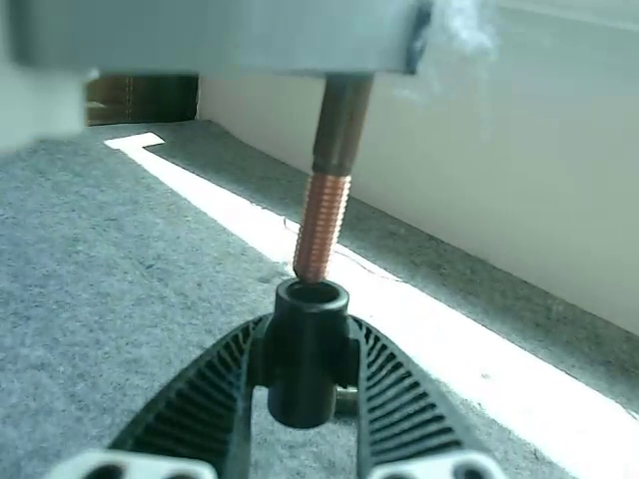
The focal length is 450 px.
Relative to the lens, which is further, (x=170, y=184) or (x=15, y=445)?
(x=170, y=184)

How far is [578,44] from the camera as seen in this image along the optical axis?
394mm

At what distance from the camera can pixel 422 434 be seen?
3.22 inches

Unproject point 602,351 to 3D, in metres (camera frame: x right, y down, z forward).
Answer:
(0.228, 0.094, 0.380)

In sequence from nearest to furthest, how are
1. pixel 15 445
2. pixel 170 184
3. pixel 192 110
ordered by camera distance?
pixel 15 445
pixel 170 184
pixel 192 110

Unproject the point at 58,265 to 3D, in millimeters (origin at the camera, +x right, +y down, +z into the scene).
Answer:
(-210, 20, 349)

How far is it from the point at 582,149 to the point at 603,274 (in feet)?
0.390

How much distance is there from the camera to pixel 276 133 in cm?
65.5

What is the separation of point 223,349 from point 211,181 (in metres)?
0.465

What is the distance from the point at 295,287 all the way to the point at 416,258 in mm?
364

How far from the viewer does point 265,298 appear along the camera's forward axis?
1.173ft

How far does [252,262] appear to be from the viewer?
401 mm

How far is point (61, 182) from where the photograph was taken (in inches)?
18.60

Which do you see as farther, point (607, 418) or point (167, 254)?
point (167, 254)

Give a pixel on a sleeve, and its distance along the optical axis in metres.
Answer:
(302, 365), 0.114 metres

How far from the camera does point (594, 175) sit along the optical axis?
41.0 cm

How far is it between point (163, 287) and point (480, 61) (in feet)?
1.200

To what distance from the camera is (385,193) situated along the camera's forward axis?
0.556 m
